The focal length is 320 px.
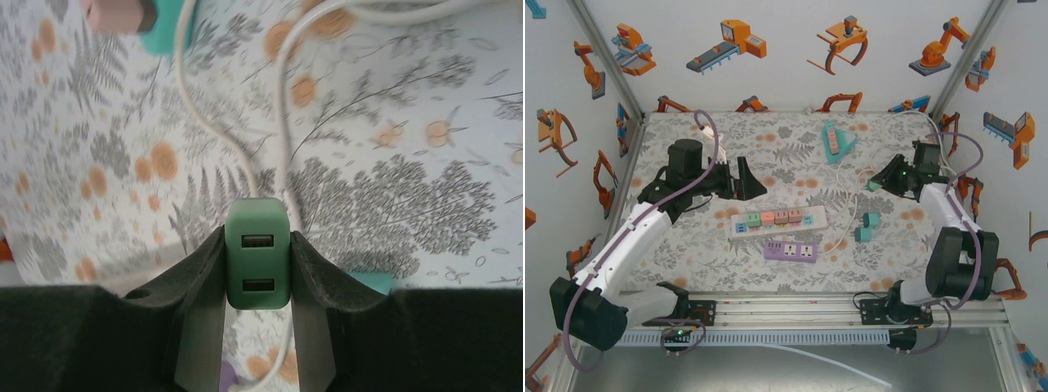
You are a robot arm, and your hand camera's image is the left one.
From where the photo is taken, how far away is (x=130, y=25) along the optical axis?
0.23 metres

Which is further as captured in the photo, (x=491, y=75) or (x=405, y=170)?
(x=405, y=170)

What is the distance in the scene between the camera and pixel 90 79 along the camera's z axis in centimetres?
37.9

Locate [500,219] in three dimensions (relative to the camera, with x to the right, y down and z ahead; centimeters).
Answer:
(13.6, 1.4, 18.2)

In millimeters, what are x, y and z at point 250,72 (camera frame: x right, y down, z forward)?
(-10, -96, 252)

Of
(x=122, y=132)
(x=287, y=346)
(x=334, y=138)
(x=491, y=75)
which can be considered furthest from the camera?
(x=122, y=132)

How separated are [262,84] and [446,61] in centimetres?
12.5

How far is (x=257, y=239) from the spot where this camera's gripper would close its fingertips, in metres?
0.03

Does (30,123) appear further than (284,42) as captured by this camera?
Yes

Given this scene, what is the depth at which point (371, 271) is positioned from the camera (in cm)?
23.5

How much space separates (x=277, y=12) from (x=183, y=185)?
183 millimetres

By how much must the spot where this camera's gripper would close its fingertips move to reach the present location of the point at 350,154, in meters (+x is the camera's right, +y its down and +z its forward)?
(0.062, -0.047, 0.074)

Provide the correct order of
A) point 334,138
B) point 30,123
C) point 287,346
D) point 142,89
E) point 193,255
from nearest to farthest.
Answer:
point 193,255, point 334,138, point 287,346, point 142,89, point 30,123

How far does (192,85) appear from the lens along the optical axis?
29.0 cm

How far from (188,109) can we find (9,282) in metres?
0.77

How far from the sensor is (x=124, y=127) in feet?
1.20

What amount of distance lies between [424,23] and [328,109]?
0.243 feet

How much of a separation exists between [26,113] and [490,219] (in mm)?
615

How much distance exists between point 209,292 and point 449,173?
0.558 ft

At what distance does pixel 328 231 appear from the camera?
248 millimetres

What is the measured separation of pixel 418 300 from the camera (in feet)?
0.11

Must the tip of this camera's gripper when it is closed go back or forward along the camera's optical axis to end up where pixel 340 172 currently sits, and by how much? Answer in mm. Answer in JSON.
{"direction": "forward", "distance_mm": 81}

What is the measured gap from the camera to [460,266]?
200mm

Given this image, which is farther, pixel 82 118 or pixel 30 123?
pixel 30 123

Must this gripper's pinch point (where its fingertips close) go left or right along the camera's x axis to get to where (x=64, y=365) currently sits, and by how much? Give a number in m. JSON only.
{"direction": "left", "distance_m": 0.017}

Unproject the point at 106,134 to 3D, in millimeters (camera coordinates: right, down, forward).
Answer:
(-190, -73, 387)

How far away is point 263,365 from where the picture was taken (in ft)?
1.08
